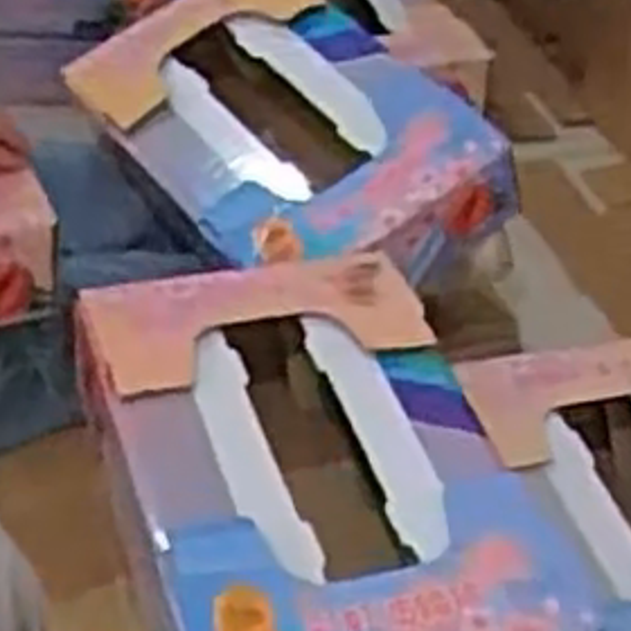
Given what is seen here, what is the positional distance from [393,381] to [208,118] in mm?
411

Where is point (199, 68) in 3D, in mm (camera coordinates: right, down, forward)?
(-118, -251, 1512)

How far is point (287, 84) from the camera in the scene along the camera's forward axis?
1483 millimetres

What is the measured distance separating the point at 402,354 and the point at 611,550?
0.699ft

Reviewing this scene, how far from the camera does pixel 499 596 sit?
0.967 meters

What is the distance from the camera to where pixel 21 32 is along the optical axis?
69.73 inches

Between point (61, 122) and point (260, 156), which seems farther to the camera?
point (61, 122)

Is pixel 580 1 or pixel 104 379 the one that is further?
pixel 580 1

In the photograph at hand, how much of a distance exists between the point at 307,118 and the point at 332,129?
0.173 feet

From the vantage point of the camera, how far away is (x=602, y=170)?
1.824 m

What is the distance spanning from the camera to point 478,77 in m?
1.929

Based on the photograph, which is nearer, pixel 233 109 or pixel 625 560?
pixel 625 560

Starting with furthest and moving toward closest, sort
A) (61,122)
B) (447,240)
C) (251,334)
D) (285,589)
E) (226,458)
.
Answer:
(61,122) > (447,240) > (251,334) > (226,458) > (285,589)

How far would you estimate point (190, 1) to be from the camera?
4.951 feet

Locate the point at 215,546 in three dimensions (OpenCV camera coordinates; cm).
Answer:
(-6.4, 14.6, 98.2)

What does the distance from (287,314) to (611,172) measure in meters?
0.746

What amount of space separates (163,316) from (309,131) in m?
0.347

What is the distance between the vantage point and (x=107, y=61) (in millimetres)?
1504

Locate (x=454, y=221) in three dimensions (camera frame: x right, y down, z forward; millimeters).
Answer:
(123, -83, 1324)

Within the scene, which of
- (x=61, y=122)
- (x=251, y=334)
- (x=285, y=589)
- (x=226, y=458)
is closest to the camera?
(x=285, y=589)

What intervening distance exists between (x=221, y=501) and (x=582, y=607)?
0.252 m

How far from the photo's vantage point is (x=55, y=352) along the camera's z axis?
1291 millimetres

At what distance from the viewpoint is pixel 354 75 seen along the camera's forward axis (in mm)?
1529
